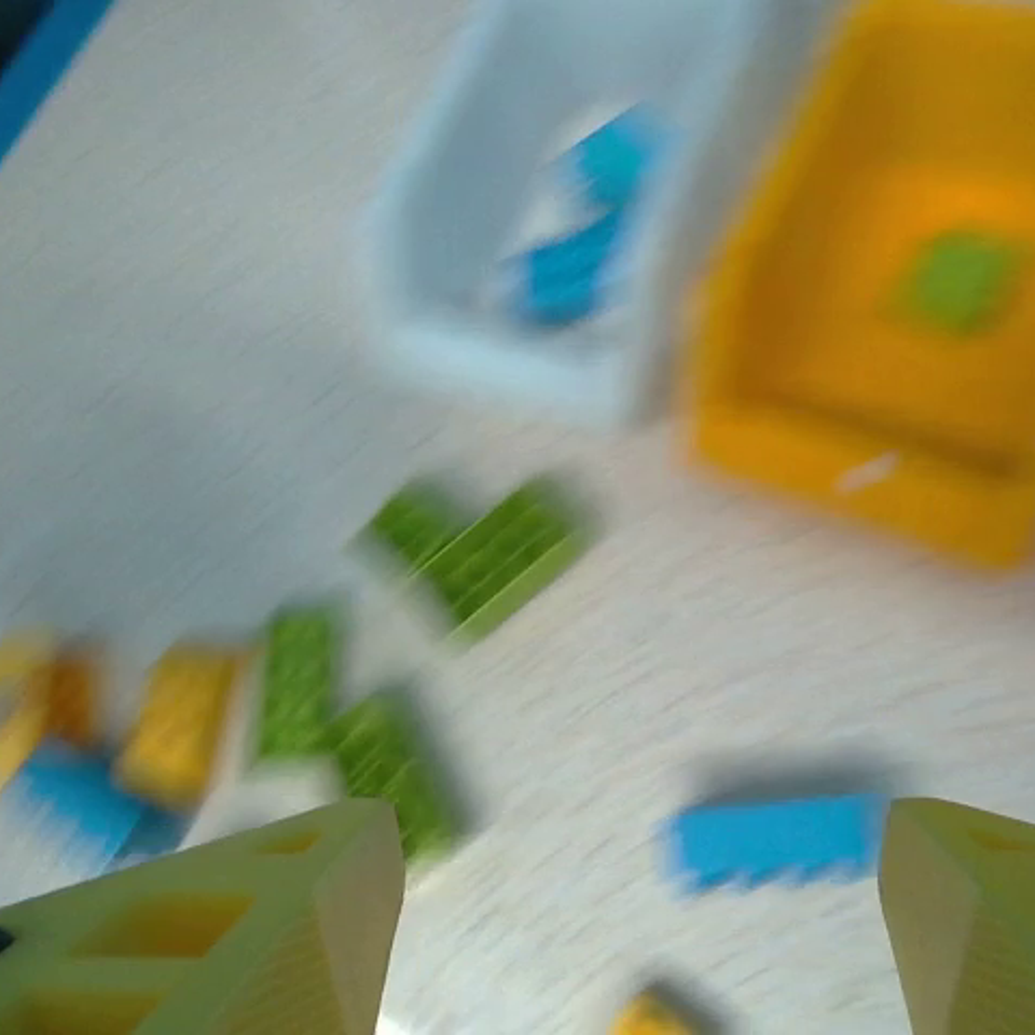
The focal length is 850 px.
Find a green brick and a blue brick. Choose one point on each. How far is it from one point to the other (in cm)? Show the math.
Green brick: at (305, 645), depth ≈ 34.5 cm
Blue brick: at (818, 839), depth ≈ 25.2 cm
Gap in the image plane ≈ 19.4 cm
Depth gap = 34.5 - 25.2 = 9.3 cm
Distance = √(gap in the image plane² + depth gap²) = √(19.4² + 9.3²) = 21.5 cm
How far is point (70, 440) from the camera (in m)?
0.435
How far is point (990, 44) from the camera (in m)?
0.289
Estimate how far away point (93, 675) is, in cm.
37.5
